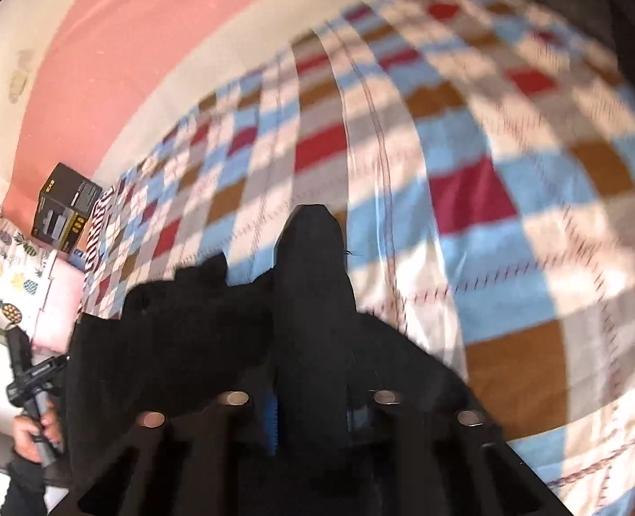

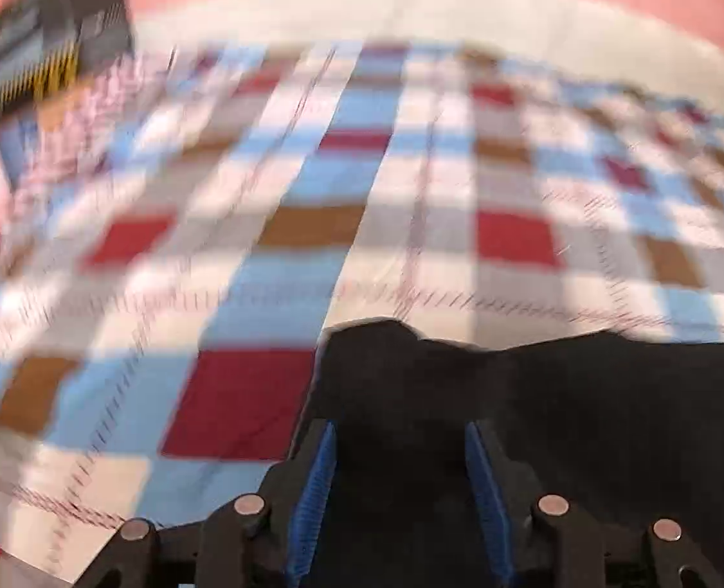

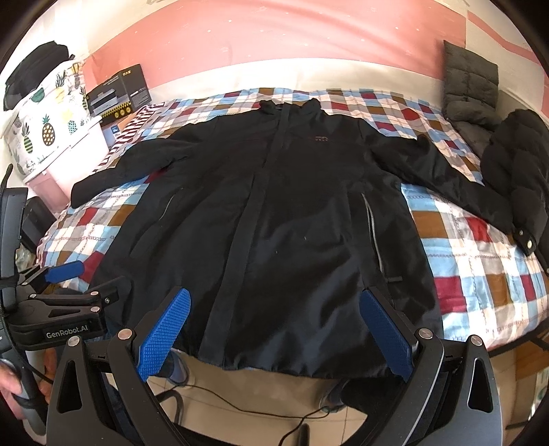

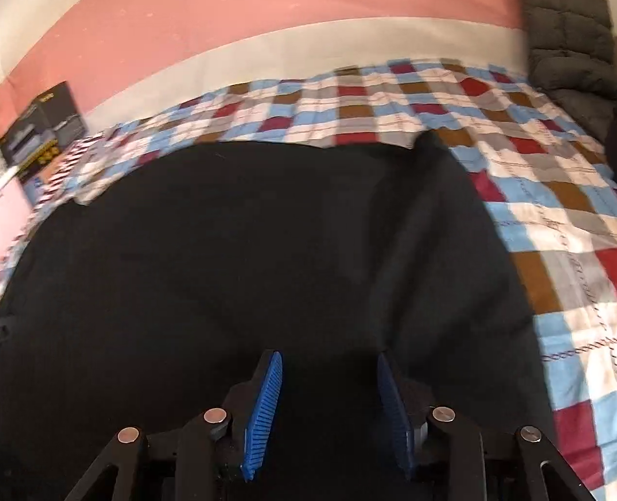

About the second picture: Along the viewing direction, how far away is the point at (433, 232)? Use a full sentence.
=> The depth of the point at (433, 232) is 289 millimeters.
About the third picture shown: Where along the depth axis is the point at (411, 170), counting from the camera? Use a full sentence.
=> Looking through the camera, the point at (411, 170) is about 356 millimeters away.
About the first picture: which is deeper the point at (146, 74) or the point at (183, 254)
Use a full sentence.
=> Out of the point at (146, 74) and the point at (183, 254), the one further from the camera is the point at (146, 74).
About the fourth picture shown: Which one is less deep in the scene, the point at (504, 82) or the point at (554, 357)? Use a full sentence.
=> When the point at (504, 82) and the point at (554, 357) are compared by distance to the camera, the closer is the point at (554, 357).
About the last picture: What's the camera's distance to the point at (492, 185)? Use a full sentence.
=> Relative to the camera, the point at (492, 185) sits at a depth of 305 millimeters.
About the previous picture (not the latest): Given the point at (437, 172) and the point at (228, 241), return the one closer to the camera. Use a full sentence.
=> The nearer to the camera, of the point at (437, 172) and the point at (228, 241), is the point at (228, 241).
